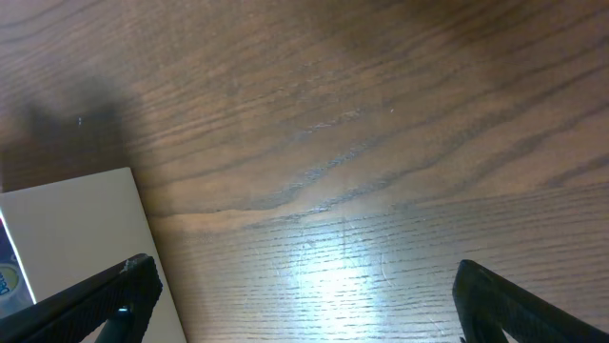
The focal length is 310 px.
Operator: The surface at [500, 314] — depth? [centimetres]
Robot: ~7.3 cm
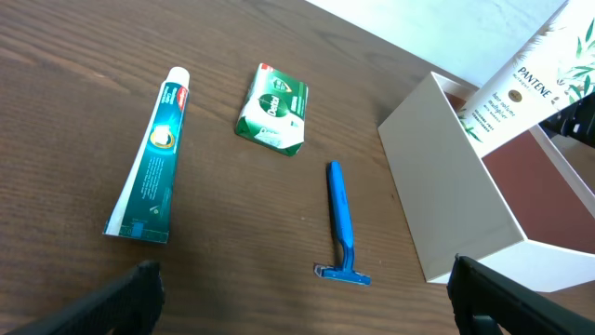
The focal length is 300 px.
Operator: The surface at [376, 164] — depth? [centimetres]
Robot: ~33.5 cm
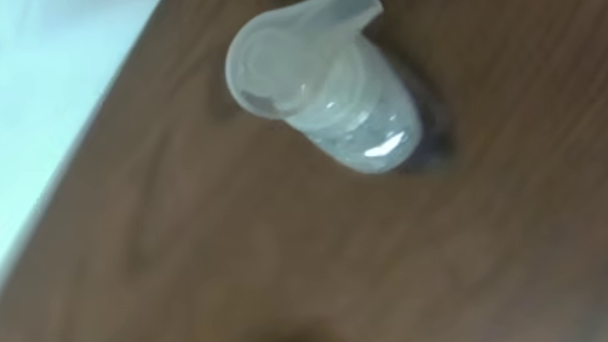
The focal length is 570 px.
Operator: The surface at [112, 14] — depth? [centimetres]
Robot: ~37.7 cm
